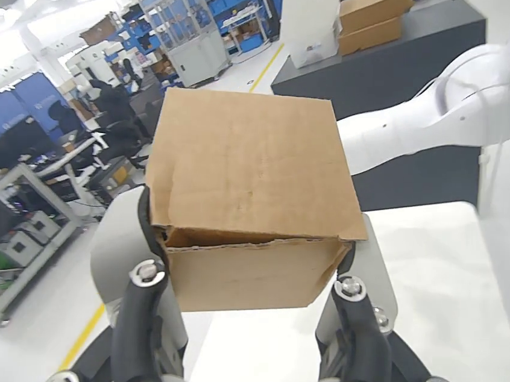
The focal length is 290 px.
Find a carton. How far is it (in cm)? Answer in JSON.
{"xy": [250, 178], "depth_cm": 11.1}
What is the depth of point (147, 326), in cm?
7.9
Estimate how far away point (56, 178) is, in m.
3.091
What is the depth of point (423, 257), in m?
0.605
